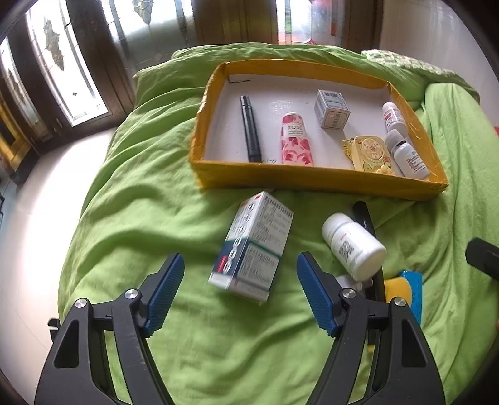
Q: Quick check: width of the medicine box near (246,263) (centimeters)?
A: Approximately 4.5 centimeters.
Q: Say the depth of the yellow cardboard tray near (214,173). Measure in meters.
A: Approximately 0.169 meters.
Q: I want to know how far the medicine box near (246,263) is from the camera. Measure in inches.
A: Looks like 4.8 inches.
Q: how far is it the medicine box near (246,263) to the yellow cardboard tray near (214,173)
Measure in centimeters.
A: About 8.6 centimeters, straight-line.
